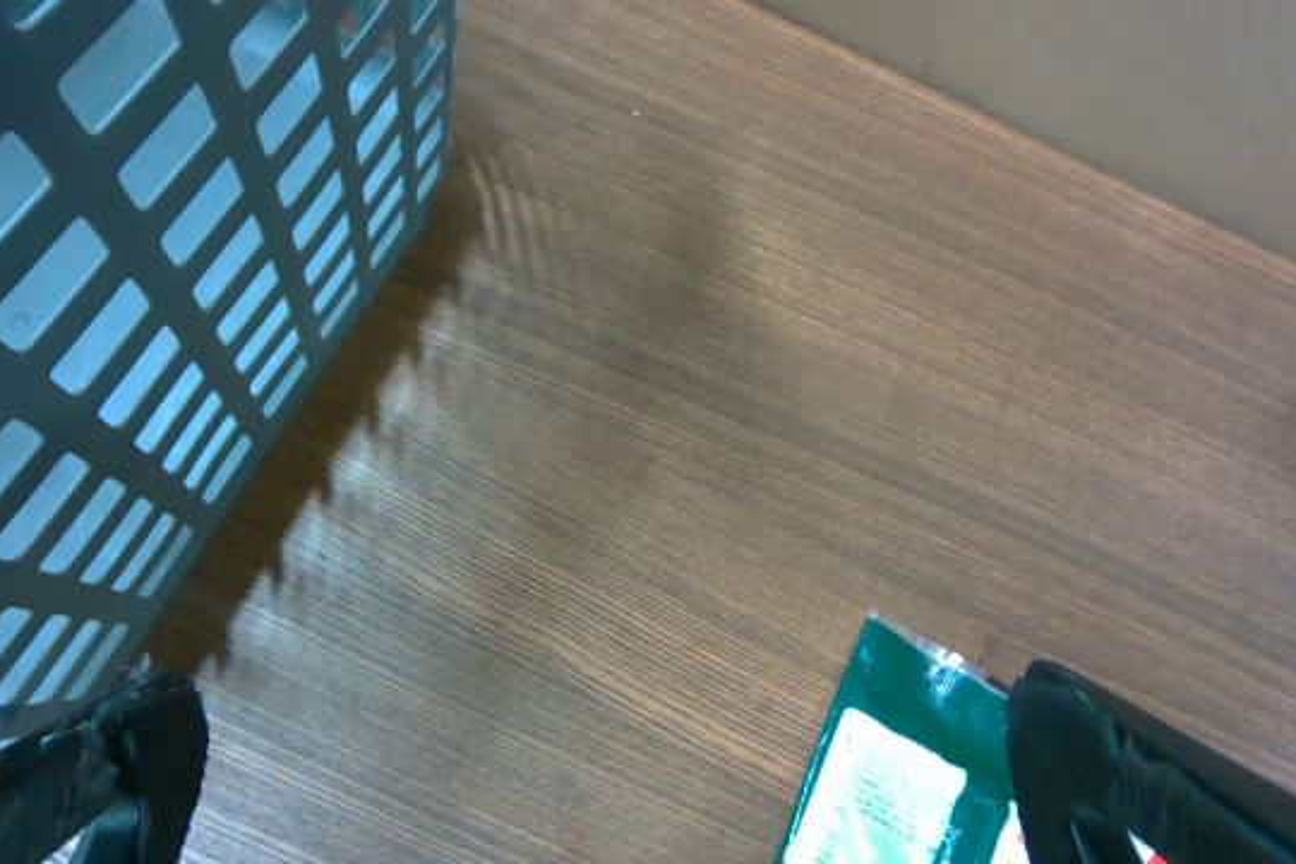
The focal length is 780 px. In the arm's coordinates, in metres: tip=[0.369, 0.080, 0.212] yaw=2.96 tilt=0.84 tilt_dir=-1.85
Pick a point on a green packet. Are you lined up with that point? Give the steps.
Green packet: at (906, 790)
Spot straight below the gripper: (544, 729)
Error right in the image ≈ 0.141 m
Error up in the image ≈ -0.021 m
Image right, in the arm's axes = (cos(yaw), sin(yaw)) = (cos(2.96), sin(2.96)) = (-0.984, 0.181)
Image up, in the arm's axes = (-sin(yaw), cos(yaw)) = (-0.181, -0.984)
Move = error right × image right + error up × image up = 0.141 × (-0.984, 0.181) + (-0.021) × (-0.181, -0.984) = (-0.135, 0.046) m
New position = tip + move = (0.369, 0.080) + (-0.135, 0.046) = (0.234, 0.126) m
Length of the move = √((-0.135)² + 0.046²) = 0.143 m
Lined up (within 0.02 m)? 0.143 ≥ 0.02, so no
